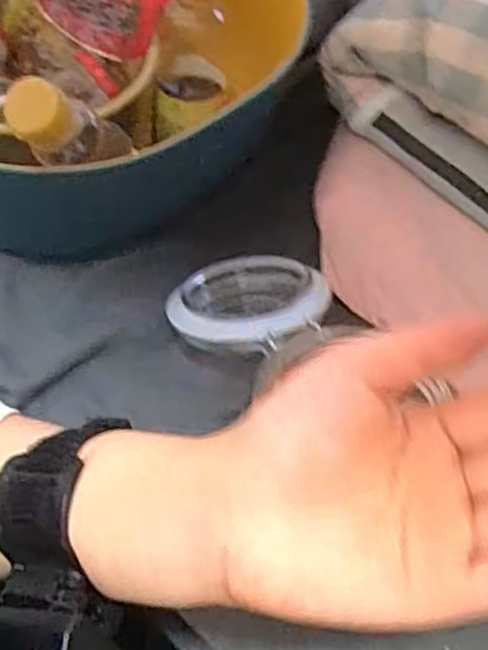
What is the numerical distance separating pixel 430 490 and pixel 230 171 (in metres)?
0.318

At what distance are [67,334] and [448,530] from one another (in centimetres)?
25.9

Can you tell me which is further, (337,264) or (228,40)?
(337,264)

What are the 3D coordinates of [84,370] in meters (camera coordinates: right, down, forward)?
(-0.093, 0.026, 0.414)

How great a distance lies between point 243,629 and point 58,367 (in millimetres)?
172

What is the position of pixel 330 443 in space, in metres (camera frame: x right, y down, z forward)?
(0.026, 0.036, 0.227)

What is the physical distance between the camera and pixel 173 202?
496mm

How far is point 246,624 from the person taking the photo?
1.177ft

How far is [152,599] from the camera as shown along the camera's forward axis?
0.825 feet

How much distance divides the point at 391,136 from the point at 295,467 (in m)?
0.294

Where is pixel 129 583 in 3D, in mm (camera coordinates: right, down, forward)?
(-40, 89, 251)

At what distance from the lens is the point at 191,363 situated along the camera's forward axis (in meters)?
0.422

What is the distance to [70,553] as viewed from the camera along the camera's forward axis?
25.8 centimetres

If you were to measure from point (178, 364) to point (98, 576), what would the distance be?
0.180 metres

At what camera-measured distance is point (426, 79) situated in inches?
16.55

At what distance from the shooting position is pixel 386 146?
0.462 metres

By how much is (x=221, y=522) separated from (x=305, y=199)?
0.297 m

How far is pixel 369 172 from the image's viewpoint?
0.466m

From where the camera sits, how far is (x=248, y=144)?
1.675 ft
